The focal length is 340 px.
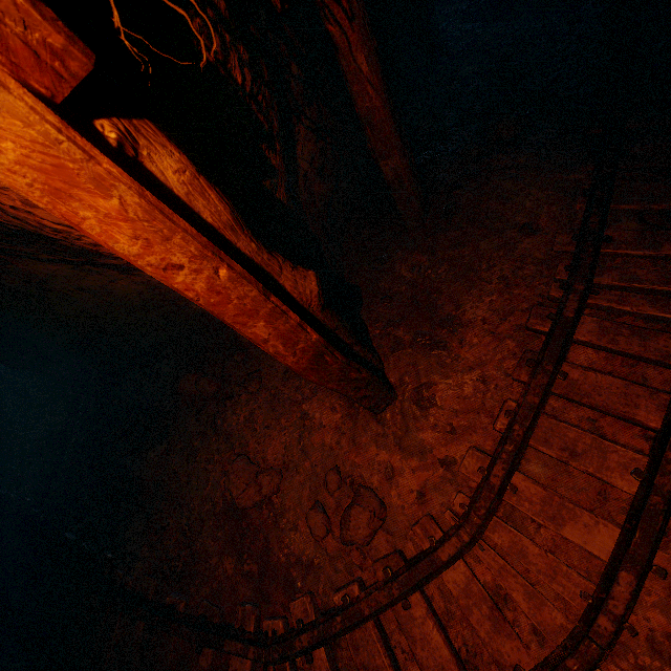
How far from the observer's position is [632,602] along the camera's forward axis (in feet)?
5.73

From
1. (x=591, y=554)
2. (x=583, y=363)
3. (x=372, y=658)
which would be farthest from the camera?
(x=583, y=363)

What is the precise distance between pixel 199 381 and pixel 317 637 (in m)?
2.46

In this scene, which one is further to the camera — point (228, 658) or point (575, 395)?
point (228, 658)

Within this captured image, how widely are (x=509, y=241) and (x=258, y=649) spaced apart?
3.68 m

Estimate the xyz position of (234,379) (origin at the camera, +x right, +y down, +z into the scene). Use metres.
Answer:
(-1.11, 0.48, 3.69)

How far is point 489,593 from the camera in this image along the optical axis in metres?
2.06

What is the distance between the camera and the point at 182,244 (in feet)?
3.48

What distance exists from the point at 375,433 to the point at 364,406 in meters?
0.40

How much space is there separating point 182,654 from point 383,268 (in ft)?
12.5

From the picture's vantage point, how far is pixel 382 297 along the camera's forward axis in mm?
3377

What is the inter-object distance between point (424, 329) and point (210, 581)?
115 inches

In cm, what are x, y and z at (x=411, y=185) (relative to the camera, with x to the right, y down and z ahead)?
(68, -134, 300)

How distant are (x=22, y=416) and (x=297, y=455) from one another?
5466mm

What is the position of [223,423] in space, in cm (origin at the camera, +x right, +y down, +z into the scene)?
(-113, 89, 341)

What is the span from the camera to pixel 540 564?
1973mm

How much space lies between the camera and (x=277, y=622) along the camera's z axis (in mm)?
2486

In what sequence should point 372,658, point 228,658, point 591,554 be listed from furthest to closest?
1. point 228,658
2. point 372,658
3. point 591,554

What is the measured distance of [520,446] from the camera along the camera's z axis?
7.34 ft

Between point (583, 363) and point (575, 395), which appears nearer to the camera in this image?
point (575, 395)

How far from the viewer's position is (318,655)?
90.0 inches

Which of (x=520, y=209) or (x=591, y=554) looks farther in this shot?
(x=520, y=209)

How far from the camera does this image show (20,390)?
19.5 feet
